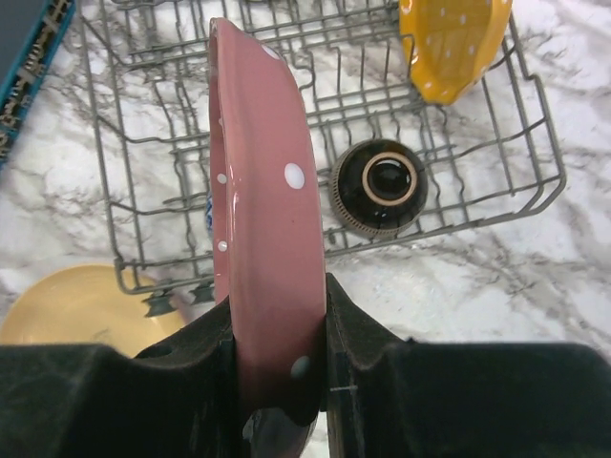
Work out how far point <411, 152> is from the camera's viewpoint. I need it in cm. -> ~39.5cm
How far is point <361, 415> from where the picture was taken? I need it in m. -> ~0.053m
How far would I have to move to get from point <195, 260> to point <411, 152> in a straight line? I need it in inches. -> ~10.5in
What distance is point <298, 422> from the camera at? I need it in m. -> ~0.097m
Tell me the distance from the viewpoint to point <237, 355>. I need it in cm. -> ~8.7cm
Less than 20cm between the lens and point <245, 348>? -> yep
